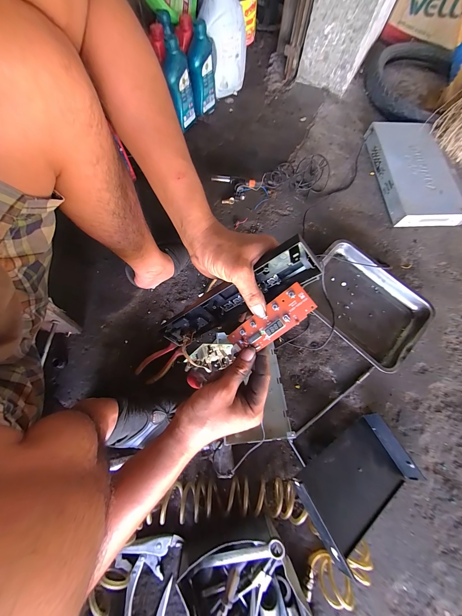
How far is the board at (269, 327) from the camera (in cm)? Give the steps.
Endpoints: (239, 347), (308, 294)
Physical span ~ 11.2 cm
Span in pixels = sqrt((308 - 239)**2 + (347 - 294)**2) = 87 px
Focal length ~ 230 px
Distance from the camera = focal length * physical span / span in pixels = 230 * 11.2 / 87 = 29.6 cm
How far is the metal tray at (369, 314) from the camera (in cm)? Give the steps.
Endpoints: (318, 258), (420, 336)
Physical span ~ 38.5 cm
Span in pixels = sqrt((420 - 318)**2 + (336 - 258)**2) = 128 px
Distance from the camera = focal length * physical span / span in pixels = 230 * 38.5 / 128 = 69.2 cm
